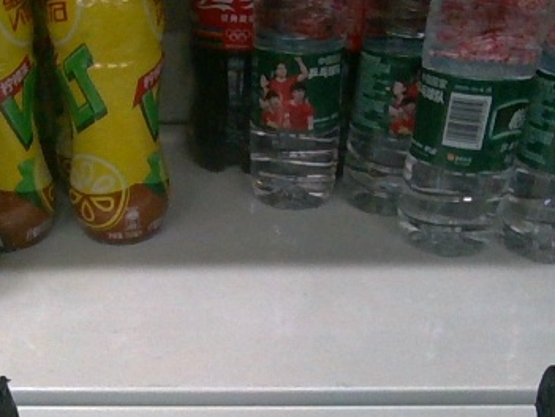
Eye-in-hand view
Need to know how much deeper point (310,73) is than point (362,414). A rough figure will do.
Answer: 130 millimeters
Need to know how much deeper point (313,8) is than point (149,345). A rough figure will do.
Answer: 93 millimeters
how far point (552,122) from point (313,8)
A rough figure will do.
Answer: 159 millimeters
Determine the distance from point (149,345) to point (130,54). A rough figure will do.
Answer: 164 millimeters
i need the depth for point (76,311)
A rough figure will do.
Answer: 346 millimeters
